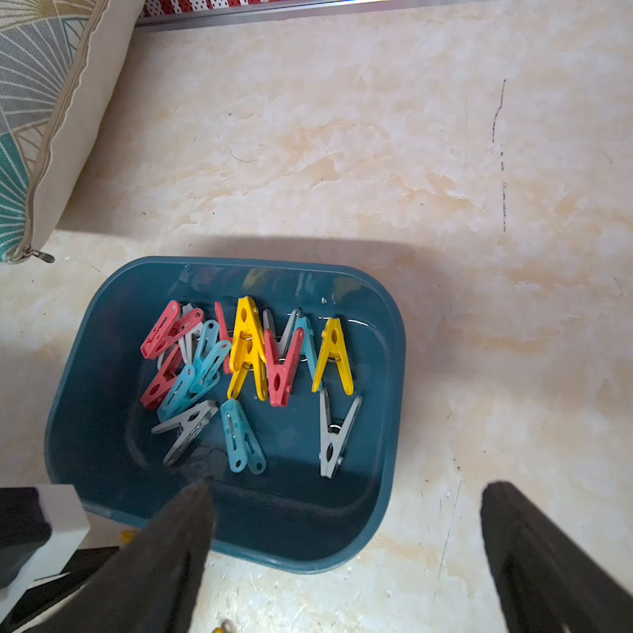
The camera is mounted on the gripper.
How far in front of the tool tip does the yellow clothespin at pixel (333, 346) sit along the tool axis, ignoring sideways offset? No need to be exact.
around 7in
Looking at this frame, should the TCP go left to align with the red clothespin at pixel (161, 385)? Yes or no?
yes
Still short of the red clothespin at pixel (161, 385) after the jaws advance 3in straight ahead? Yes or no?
yes
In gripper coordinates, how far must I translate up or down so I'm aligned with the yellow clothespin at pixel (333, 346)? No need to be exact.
2in down
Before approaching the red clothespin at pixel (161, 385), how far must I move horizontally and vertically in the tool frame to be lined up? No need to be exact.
6in left, 4in down
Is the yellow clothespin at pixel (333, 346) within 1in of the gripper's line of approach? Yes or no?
no
